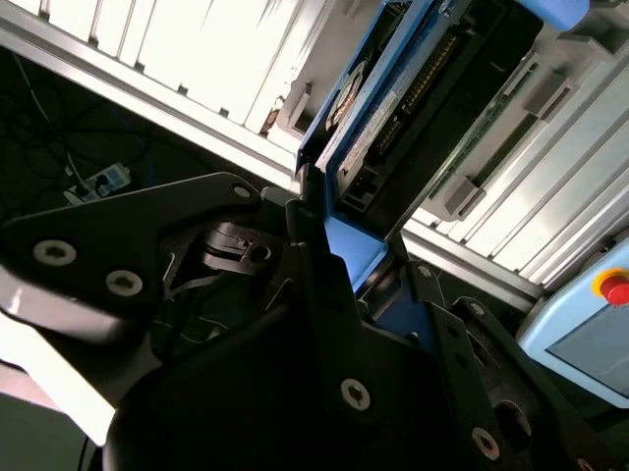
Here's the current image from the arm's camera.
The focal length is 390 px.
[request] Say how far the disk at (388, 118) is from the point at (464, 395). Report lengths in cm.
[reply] Looks like 8.7 cm.
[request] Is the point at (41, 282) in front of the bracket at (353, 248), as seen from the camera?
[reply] yes
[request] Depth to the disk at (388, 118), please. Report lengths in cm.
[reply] 12.7 cm or so.
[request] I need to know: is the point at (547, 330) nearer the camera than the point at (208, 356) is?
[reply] no
